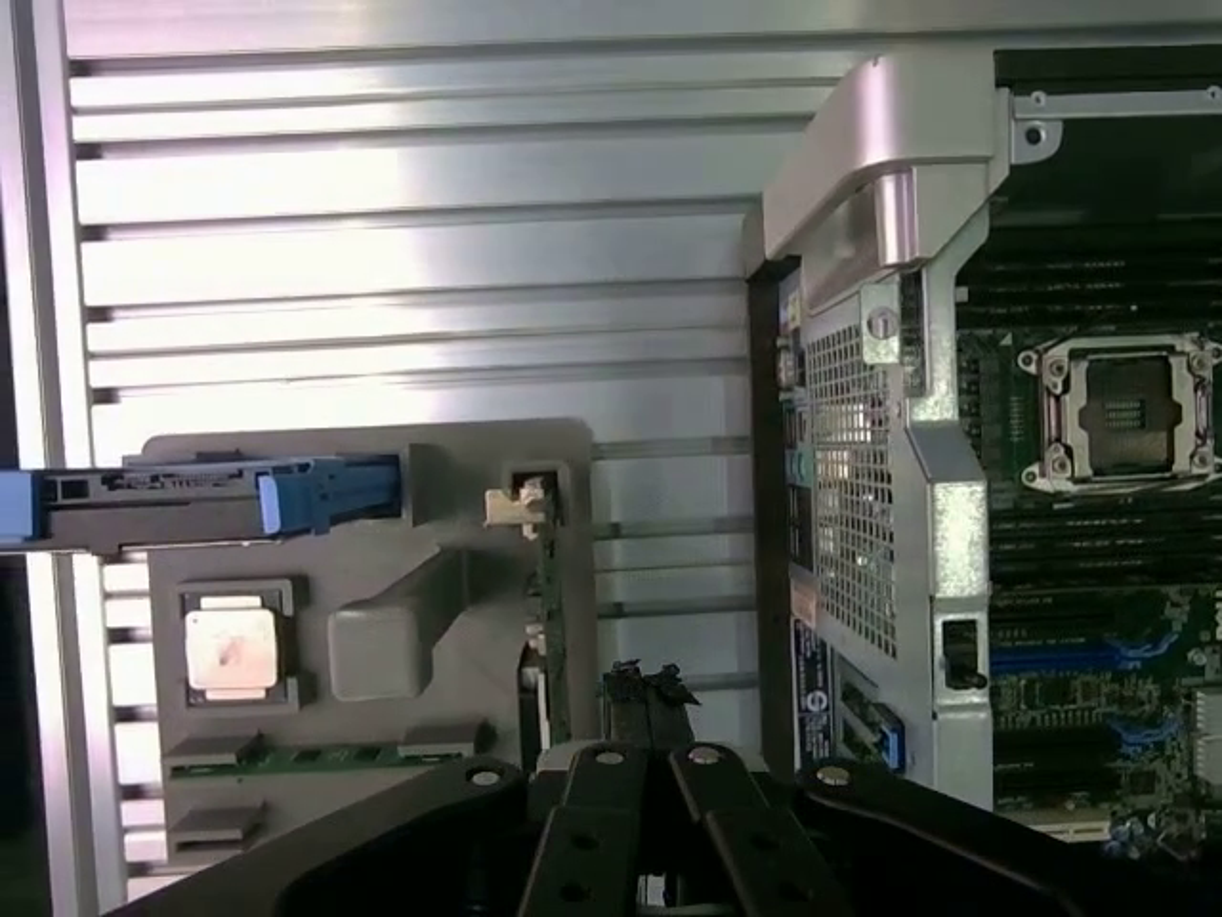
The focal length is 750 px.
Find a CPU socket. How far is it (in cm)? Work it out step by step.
Pixel: (1127, 419)
Opposite edges: (1119, 338), (1123, 492)
Size in the image = √((1123 - 1119)² + (492 - 338)²) = 154 px
Physical size ≈ 7.4 cm
Distance = focal length · physical size / size in the image = 750 · 7.4 / 154 = 36.0 cm
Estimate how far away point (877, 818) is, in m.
0.092
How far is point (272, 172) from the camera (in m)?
0.369
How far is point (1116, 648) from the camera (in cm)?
35.9
